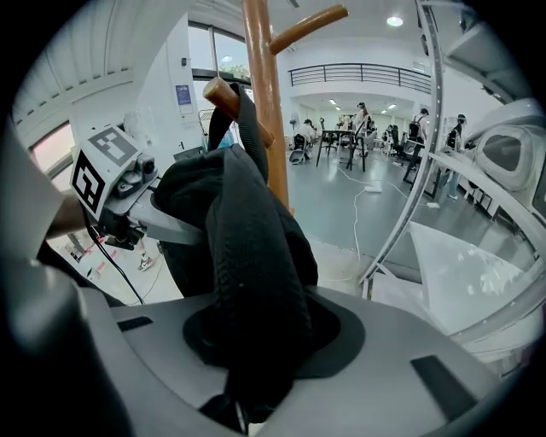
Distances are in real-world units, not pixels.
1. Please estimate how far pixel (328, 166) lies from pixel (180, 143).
about 3.07 metres
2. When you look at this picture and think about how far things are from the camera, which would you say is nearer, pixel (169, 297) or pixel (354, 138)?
pixel (169, 297)
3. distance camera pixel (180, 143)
about 2.04 metres
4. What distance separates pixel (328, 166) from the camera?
about 2.45 metres
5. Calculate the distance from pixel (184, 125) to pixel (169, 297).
about 3.05 metres
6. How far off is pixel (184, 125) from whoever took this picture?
about 1.98 metres
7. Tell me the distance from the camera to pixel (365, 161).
about 2.72 metres
